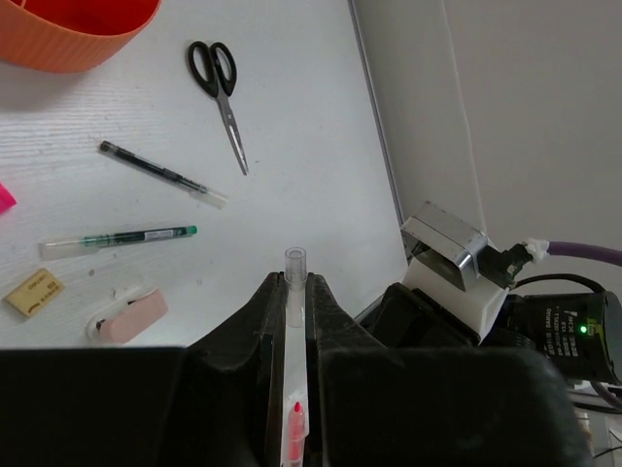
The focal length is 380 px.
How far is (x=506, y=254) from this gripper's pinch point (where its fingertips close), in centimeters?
11.2

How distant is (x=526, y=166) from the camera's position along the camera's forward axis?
0.666m

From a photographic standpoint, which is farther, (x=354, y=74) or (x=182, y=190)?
(x=354, y=74)

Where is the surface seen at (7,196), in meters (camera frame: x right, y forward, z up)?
(-0.224, 0.276, 0.031)

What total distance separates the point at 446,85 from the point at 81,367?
2.564 feet

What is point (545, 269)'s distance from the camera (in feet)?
2.240

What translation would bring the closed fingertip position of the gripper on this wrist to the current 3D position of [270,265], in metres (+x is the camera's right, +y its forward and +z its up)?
(-0.050, 0.342, -0.017)

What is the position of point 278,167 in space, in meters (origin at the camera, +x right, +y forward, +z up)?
(-0.048, 0.517, 0.097)

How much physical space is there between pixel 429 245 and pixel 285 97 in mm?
414

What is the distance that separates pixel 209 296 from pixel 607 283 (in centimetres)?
64.7

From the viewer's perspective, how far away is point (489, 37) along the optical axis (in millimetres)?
642

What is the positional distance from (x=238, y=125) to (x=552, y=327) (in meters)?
0.390

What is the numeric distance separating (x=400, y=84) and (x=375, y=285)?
403mm

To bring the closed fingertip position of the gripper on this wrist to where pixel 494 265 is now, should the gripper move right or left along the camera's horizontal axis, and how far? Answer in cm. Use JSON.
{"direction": "right", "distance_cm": 9.7}

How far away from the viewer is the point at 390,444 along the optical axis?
30mm

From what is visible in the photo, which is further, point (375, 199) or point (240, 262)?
point (375, 199)

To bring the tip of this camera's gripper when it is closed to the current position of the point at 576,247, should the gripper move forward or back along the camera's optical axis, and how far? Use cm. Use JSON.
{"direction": "forward", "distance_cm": 3.9}

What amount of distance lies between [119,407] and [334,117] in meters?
0.640

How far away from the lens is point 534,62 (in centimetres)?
61.5

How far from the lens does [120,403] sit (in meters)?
0.031

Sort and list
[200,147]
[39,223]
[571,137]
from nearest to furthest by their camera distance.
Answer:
[39,223] → [200,147] → [571,137]

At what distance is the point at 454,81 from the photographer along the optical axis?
69.4cm

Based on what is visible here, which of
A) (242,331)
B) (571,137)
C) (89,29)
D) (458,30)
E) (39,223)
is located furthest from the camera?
(458,30)

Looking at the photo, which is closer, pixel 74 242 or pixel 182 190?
pixel 74 242

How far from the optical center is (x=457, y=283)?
21.3 cm

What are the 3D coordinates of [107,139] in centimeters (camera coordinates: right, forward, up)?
(-19.1, 34.8, 9.2)

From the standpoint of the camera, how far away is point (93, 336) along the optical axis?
324 mm
